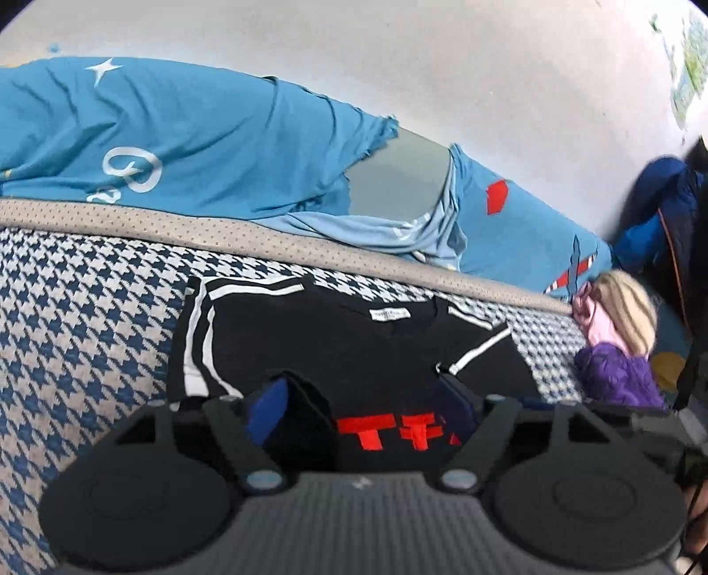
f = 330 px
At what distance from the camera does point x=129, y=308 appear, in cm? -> 21.1
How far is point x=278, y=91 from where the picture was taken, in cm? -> 28.9
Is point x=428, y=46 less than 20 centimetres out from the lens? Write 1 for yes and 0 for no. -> 0
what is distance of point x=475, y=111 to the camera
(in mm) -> 421
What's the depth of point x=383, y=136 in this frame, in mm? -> 338
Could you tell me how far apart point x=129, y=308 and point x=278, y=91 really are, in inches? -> 10.2
